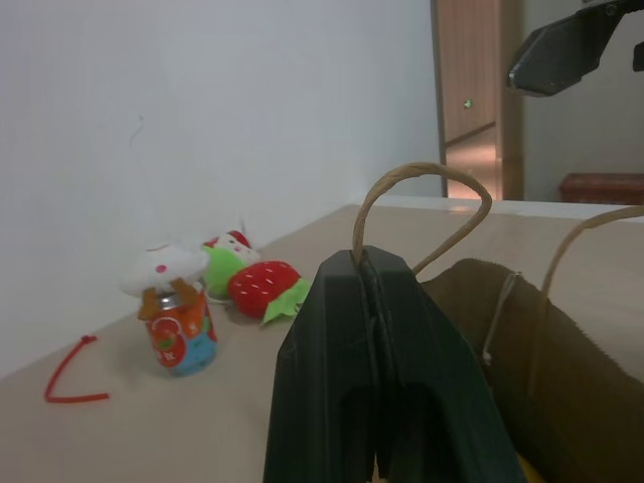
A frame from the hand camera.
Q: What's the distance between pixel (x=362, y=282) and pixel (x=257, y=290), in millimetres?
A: 425
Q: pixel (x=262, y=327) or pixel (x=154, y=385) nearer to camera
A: pixel (x=154, y=385)
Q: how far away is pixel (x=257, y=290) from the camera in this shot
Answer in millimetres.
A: 488
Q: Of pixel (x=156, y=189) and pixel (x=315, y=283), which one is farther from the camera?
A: pixel (x=156, y=189)
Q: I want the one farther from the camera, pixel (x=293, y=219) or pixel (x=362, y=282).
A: pixel (x=293, y=219)
